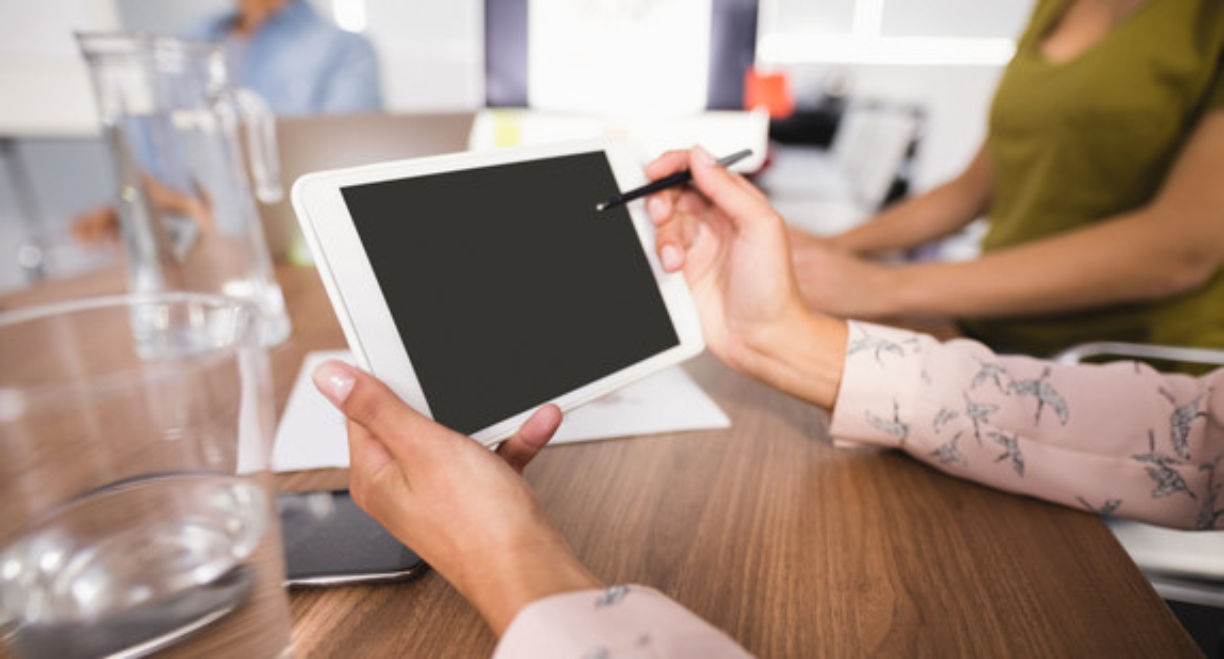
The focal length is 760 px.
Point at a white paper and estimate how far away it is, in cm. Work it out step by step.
Position in the image: (585, 423)
Edge pixels: (278, 427), (717, 406)
Size in the image = sqrt((717 - 278)^2 + (427 - 406)^2) = 440 px
Physical size: about 26.8 cm
Distance from the camera = focal length * physical size / size in the image = 760 * 26.8 / 440 = 46.3 cm
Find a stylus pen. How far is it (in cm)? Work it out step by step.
Position in the image: (666, 182)
Edge pixels: (596, 207), (751, 152)
Size in the image = sqrt((751 - 596)^2 + (207 - 152)^2) = 164 px
Physical size: about 10.1 cm
Distance from the camera = focal length * physical size / size in the image = 760 * 10.1 / 164 = 46.8 cm
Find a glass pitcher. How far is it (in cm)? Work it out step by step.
Position in the image: (188, 169)
Edge pixels: (137, 35), (265, 344)
Size in the image = sqrt((265 - 137)^2 + (344 - 35)^2) = 334 px
Physical size: about 23.0 cm
Distance from the camera = focal length * physical size / size in the image = 760 * 23.0 / 334 = 52.3 cm
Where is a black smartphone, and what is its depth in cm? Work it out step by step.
Position in the image: (340, 542)
Edge pixels: (282, 521), (421, 572)
Size in the image = sqrt((421 - 282)^2 + (572 - 521)^2) = 148 px
Physical size: about 6.7 cm
Distance from the camera = focal length * physical size / size in the image = 760 * 6.7 / 148 = 34.4 cm
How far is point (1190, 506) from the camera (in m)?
0.394
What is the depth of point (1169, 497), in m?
0.396
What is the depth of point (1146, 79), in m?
0.619
